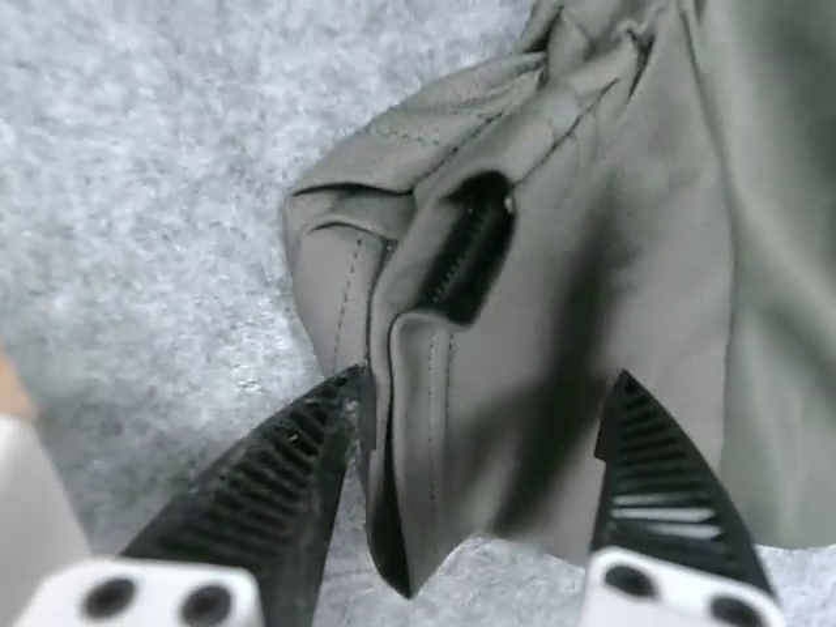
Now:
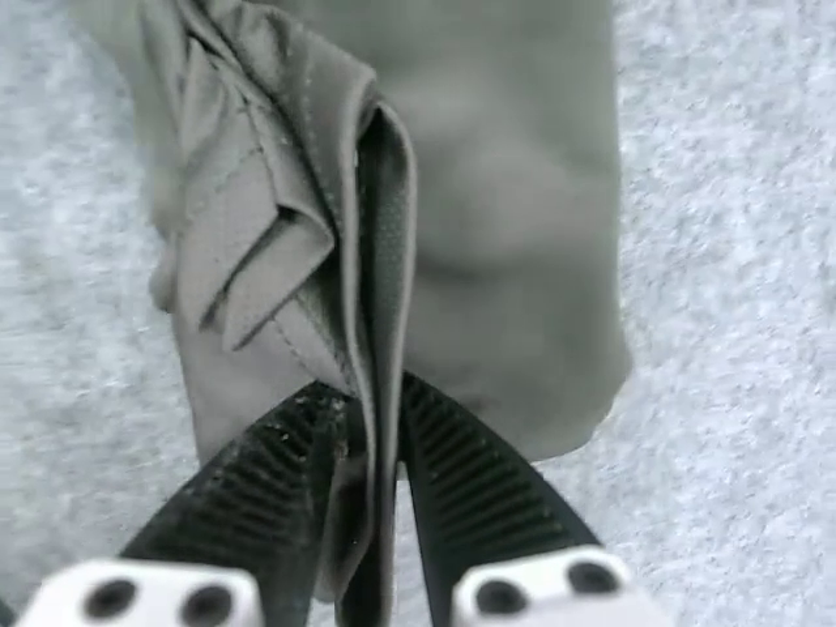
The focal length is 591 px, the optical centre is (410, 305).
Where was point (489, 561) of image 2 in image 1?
on the gripper
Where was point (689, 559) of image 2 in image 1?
out of view
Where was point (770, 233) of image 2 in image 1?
out of view
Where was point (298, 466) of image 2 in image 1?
on the gripper
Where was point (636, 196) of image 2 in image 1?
out of view
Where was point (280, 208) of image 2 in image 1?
moved
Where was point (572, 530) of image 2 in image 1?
on the gripper
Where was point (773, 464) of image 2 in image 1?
out of view
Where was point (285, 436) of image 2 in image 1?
on the gripper
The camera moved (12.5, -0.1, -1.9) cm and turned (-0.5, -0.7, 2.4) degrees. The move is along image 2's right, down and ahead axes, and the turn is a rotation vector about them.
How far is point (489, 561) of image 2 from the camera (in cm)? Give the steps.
Match in image 1: it moves with the camera, so can't triangulate
Estimated depth ≈ 8.3 cm
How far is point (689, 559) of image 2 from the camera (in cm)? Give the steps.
Match in image 1: out of view, so can't triangulate
Estimated depth ≈ 25.2 cm
